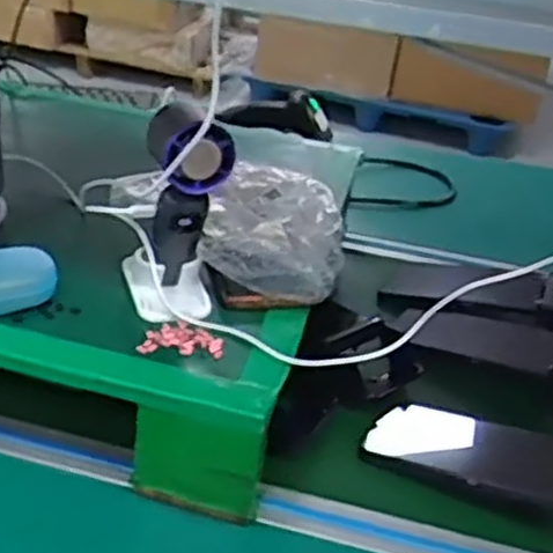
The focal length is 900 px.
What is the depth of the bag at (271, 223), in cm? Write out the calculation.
Edges: (198, 243), (342, 243)
Real size ≈ 12.4 cm
Size in pixels = 342 - 198 = 144 px
Depth = focal length × real size / size in pixels = 900 × 12.4 / 144 = 77.5 cm
